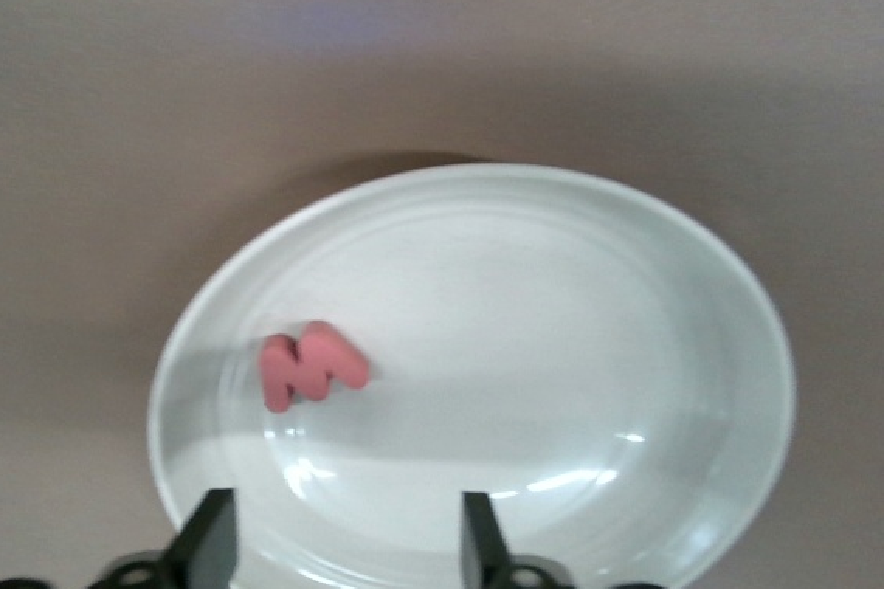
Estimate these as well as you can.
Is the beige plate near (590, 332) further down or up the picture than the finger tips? In the picture, the beige plate near (590, 332) appears further up.
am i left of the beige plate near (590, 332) yes
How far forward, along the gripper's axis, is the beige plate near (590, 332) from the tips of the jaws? The beige plate near (590, 332): 1.2 inches.
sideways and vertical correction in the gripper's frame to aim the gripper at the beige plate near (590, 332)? It's 2.9 inches to the right and 1.9 inches up in the gripper's frame.
